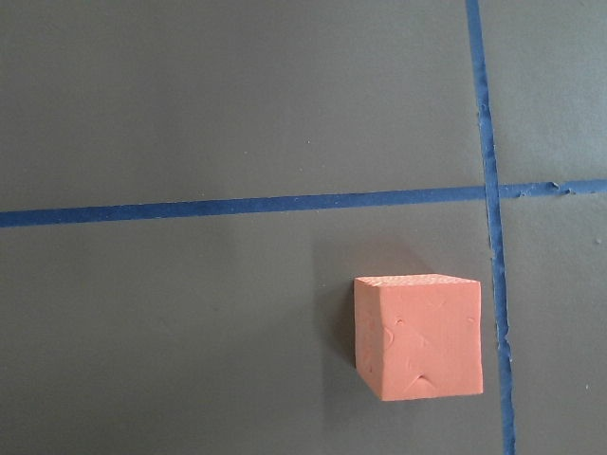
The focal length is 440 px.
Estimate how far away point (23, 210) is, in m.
0.277
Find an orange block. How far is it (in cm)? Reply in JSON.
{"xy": [418, 321], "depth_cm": 23.9}
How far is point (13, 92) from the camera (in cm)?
27.9
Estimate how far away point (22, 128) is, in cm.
27.9
